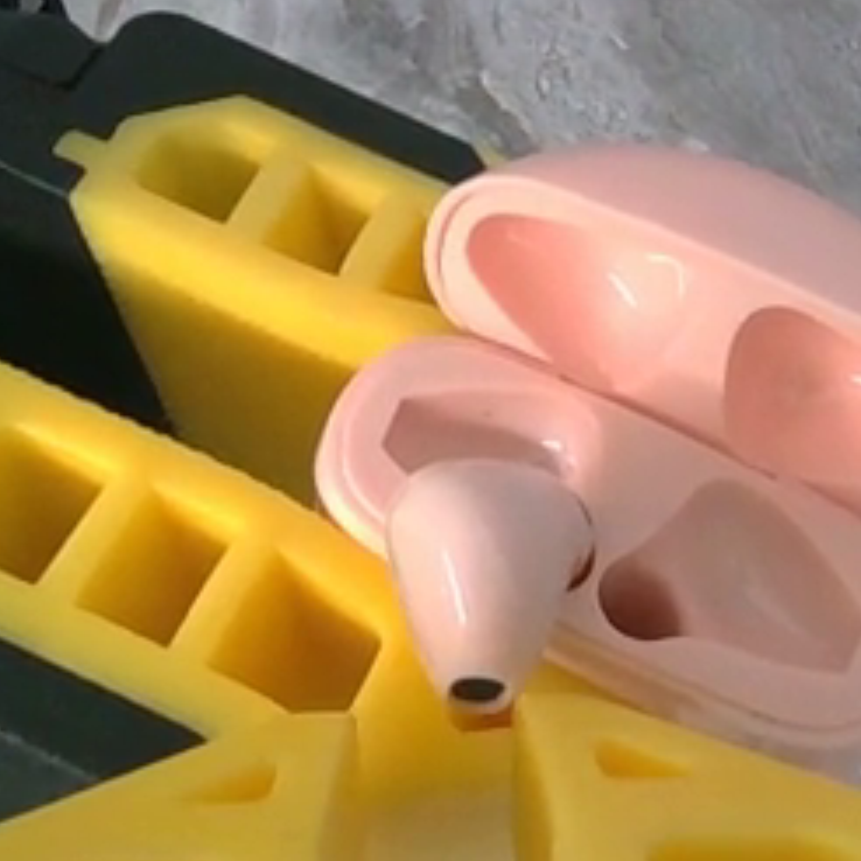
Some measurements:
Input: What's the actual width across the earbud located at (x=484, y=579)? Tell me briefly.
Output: That'd be about 11 millimeters.
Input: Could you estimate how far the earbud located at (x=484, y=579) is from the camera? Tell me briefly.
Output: The camera is 87 millimeters from the earbud located at (x=484, y=579).
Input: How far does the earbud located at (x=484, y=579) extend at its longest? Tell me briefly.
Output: It's 17 millimeters long.
